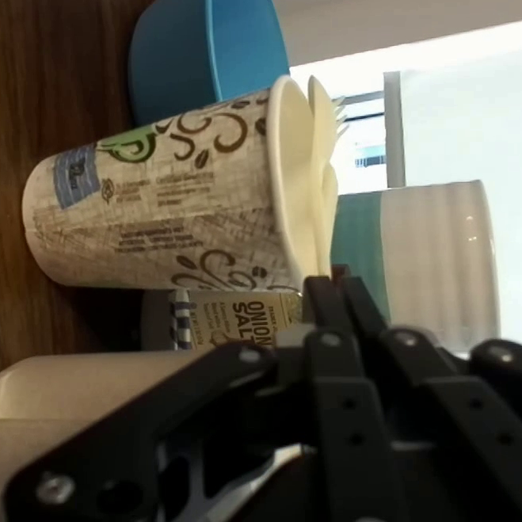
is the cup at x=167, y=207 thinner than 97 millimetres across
yes

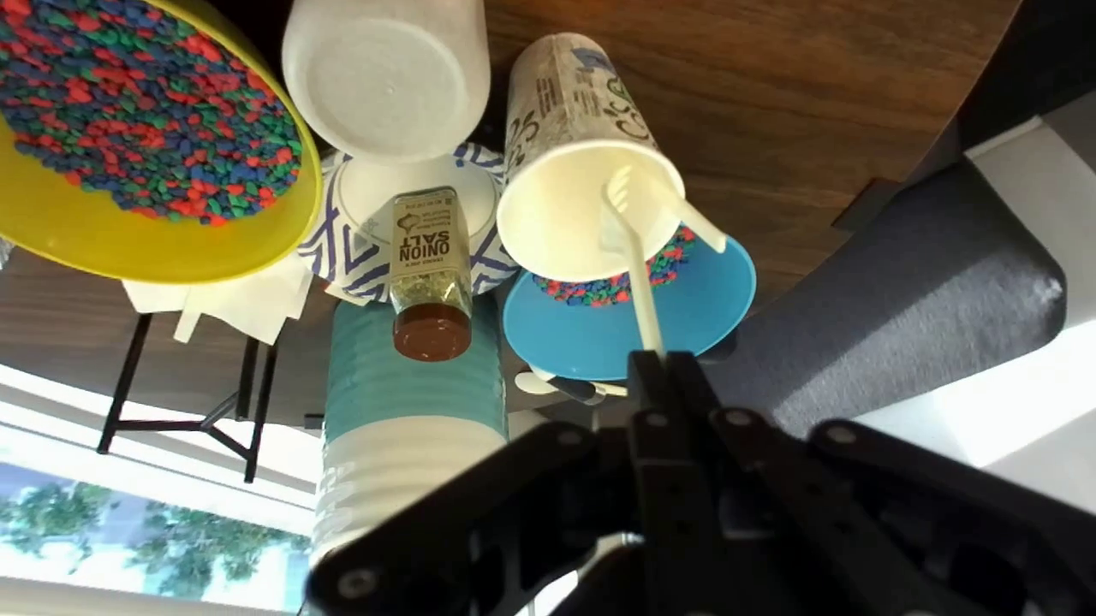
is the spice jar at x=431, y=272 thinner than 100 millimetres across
yes

